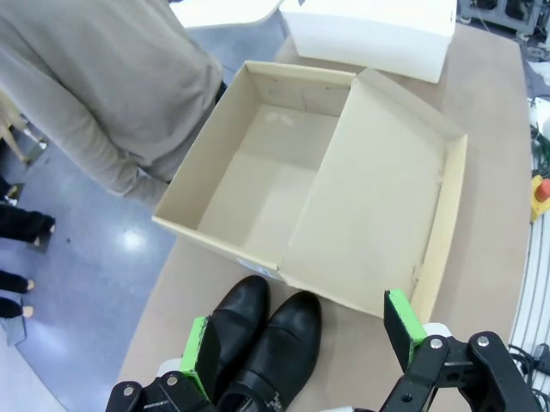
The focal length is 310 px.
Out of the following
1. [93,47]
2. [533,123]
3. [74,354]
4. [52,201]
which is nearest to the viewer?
[93,47]

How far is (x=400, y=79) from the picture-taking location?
583 mm

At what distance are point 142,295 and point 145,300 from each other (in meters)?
0.036

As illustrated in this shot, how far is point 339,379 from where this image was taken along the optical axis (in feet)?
1.347

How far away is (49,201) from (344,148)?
244.2 centimetres

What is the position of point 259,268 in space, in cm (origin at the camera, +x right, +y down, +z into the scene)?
(-3.0, 6.2, 41.9)

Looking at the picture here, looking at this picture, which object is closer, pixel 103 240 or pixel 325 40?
pixel 325 40

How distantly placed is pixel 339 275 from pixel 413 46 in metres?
0.455

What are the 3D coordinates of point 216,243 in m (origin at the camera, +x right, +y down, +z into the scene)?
(-0.086, 0.028, 0.409)

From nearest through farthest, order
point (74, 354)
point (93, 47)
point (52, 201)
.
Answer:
point (93, 47) → point (74, 354) → point (52, 201)

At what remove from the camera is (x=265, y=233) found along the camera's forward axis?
20.50 inches

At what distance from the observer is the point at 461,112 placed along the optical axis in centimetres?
52.6

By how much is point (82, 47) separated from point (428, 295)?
641 millimetres

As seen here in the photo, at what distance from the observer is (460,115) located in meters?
0.524

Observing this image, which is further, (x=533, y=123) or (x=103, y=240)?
(x=103, y=240)

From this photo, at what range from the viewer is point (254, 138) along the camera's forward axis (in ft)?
1.972

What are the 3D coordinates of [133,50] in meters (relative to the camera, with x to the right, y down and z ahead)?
(-0.252, -0.295, 0.433)

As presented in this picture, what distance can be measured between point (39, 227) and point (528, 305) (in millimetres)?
2499

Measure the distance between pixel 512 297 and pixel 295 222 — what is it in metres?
0.385

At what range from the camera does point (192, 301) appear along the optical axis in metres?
0.505

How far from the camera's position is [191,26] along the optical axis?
0.921m

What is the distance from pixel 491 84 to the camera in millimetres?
535
